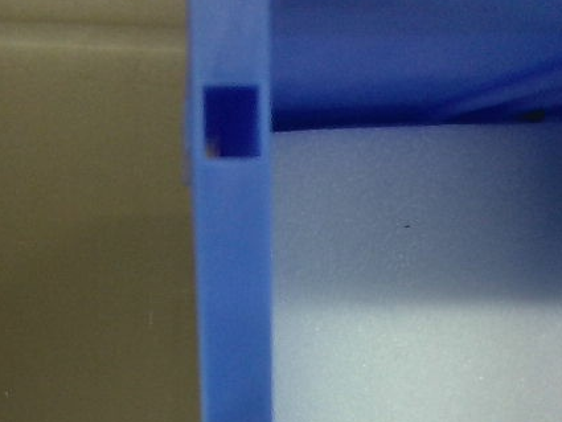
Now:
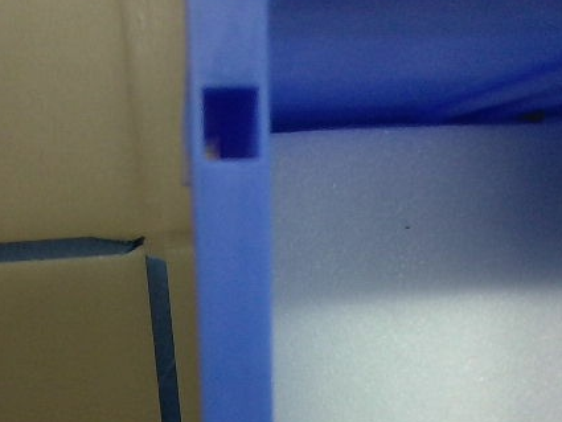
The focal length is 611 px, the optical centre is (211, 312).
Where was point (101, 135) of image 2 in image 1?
out of view
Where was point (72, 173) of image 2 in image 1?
out of view
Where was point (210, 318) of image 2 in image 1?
moved
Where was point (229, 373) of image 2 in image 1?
moved
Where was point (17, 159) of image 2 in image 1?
out of view
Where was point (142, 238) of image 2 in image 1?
out of view
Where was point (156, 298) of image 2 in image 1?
out of view
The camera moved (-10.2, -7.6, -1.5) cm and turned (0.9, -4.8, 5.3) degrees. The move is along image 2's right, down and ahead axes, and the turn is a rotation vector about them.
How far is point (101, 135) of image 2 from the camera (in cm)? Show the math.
In image 1: out of view, so can't triangulate
Depth by eye ≈ 29.3 cm
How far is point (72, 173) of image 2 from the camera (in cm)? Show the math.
In image 1: out of view, so can't triangulate
Depth by eye ≈ 29.7 cm
